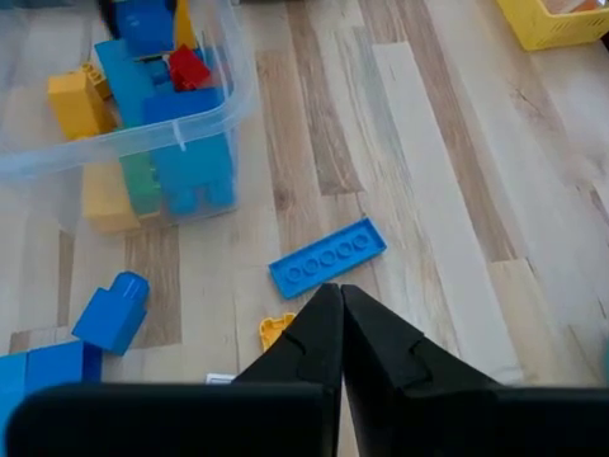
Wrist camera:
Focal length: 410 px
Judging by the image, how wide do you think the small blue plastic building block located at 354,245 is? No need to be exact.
Looks like 3 centimeters.
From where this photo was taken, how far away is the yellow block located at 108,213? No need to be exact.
33 centimeters from the camera.
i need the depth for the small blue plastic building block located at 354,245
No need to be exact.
Depth: 35 centimeters.
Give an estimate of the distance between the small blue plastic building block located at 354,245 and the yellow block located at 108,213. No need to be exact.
Roughly 20 centimeters.
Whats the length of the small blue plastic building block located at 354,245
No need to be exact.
I'd put the small blue plastic building block located at 354,245 at 10 centimeters.
